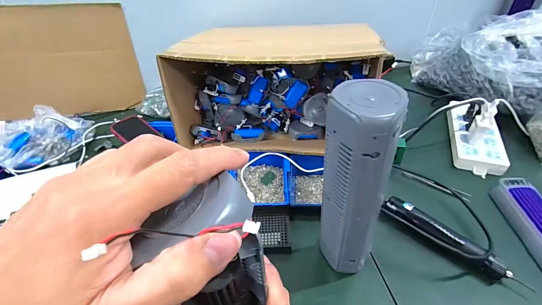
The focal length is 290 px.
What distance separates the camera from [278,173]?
0.63m

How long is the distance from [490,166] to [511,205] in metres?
0.10

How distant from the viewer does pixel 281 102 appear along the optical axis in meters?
0.70

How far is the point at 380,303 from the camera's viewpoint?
462 millimetres

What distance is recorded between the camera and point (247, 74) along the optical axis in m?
0.75

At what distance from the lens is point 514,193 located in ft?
1.86

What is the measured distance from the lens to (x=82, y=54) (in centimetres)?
102.8

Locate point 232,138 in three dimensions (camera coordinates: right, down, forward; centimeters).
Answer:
(-9.0, -3.1, 67.8)

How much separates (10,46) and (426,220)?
4.003 feet

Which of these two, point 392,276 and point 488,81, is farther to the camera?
point 488,81

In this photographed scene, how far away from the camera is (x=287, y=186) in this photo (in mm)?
557

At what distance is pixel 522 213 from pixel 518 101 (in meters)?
0.31

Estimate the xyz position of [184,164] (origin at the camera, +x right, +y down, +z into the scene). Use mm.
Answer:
(-45, 6, 154)

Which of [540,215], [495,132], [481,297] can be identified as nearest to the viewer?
[481,297]

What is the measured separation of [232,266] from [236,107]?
54.6cm

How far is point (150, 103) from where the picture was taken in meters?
0.87

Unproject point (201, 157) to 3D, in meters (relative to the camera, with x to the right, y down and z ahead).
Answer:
(-0.038, 0.003, 0.162)

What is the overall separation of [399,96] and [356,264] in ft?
0.92

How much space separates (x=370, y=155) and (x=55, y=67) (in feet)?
3.71

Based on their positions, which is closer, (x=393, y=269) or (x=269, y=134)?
(x=393, y=269)

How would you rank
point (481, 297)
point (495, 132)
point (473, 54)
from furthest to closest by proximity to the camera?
1. point (473, 54)
2. point (495, 132)
3. point (481, 297)

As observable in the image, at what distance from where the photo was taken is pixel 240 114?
0.73 m

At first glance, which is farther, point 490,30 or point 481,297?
point 490,30
